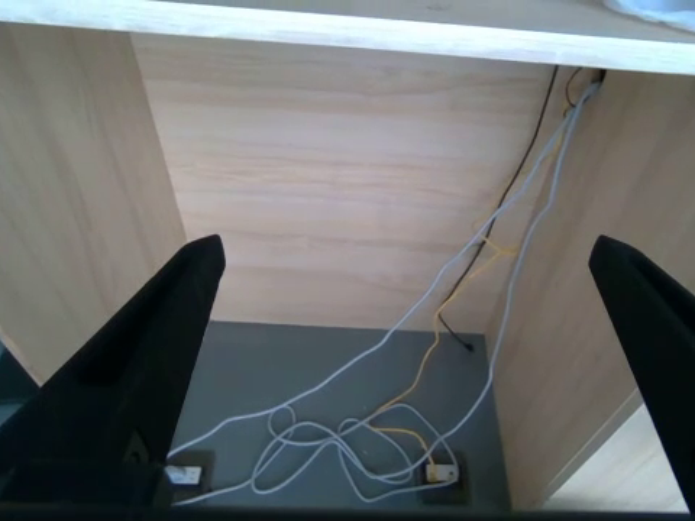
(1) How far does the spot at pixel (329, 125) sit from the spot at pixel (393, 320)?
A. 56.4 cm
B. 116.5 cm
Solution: A
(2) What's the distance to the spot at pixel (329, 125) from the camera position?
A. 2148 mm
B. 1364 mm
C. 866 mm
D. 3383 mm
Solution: C
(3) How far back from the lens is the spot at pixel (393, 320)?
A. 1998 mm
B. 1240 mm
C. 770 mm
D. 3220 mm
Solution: B
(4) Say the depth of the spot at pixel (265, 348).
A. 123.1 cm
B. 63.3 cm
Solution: A
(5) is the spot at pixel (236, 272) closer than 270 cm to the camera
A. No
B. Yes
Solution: B
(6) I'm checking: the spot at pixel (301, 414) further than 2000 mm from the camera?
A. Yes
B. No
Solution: B
